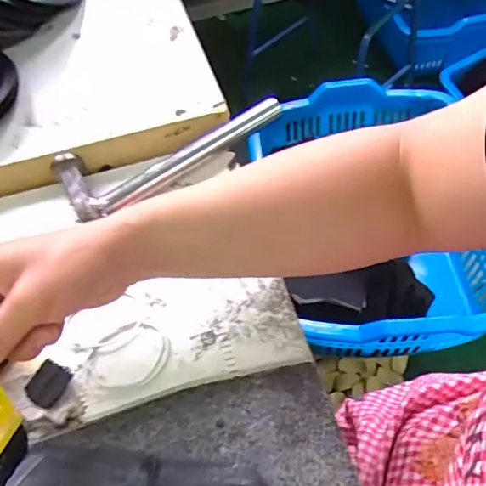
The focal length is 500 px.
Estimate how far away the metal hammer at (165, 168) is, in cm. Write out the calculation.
Edge pixels: (53, 174), (282, 112)
Real size across the line of sight ≈ 22.2 cm
Size in pixels = √((282 - 53)² + (174 - 112)²) = 237 px
Distance = focal length · real size / size in pixels = 500 · 22.2 / 237 = 46.8 cm
